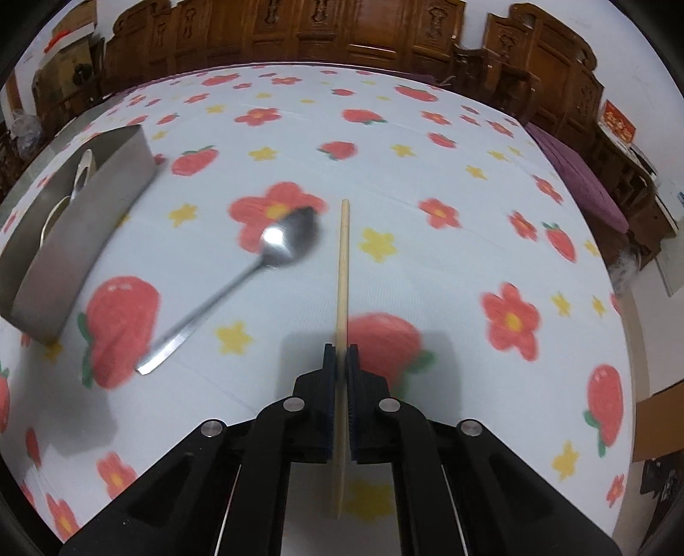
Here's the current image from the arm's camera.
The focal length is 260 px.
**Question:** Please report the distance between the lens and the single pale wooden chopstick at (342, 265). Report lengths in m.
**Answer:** 0.160 m

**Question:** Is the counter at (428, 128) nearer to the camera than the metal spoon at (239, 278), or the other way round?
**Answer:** The metal spoon

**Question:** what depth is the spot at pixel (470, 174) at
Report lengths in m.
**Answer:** 0.231 m

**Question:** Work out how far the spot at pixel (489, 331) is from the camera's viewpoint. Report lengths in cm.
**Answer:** 14.6 cm

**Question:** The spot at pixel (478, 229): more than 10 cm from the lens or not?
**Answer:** Yes

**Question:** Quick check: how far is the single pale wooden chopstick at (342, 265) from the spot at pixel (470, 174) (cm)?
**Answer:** 18.3 cm

